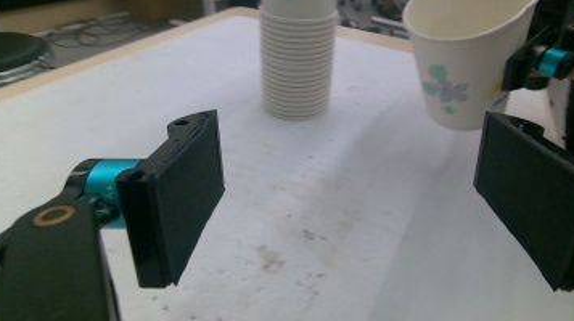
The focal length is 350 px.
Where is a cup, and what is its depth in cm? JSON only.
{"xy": [468, 13], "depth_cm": 21.8}
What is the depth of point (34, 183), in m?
0.255
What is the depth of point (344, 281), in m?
0.206
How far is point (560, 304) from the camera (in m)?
0.203
